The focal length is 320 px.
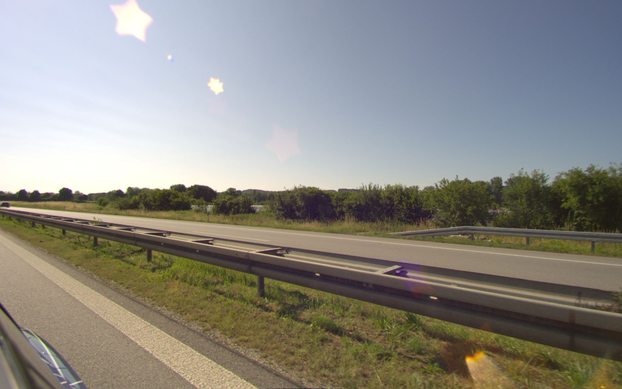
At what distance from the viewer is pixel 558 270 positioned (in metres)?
7.85

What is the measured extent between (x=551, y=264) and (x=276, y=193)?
29.9 metres

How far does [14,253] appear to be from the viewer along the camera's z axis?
9.24m

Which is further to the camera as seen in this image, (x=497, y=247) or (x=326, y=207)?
(x=326, y=207)

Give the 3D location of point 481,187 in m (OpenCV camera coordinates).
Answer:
(12.16, -0.37, 22.38)

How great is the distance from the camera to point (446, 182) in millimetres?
23900

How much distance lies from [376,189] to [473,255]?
63.8 ft

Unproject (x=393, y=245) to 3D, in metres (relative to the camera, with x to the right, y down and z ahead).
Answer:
(3.42, 1.98, 12.70)

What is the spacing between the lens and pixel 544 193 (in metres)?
20.2

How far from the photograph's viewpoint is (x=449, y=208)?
23350 mm

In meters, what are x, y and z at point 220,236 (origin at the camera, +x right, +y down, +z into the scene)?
(-4.00, 1.94, 15.10)

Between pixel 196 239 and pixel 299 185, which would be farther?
pixel 299 185

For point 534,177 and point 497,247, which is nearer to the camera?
point 497,247

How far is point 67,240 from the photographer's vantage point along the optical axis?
38.8 feet

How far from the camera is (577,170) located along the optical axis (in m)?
18.4

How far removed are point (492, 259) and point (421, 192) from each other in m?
18.7

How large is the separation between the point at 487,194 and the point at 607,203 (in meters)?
6.07

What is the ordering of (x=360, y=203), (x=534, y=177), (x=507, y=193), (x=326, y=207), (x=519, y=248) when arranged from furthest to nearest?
(x=326, y=207) > (x=360, y=203) > (x=507, y=193) > (x=534, y=177) > (x=519, y=248)

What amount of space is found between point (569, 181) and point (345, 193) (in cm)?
1778

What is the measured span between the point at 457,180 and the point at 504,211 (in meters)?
4.21

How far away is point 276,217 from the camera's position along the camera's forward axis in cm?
3643

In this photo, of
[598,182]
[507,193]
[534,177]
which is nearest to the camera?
[598,182]

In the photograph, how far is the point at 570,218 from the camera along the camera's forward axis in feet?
67.3
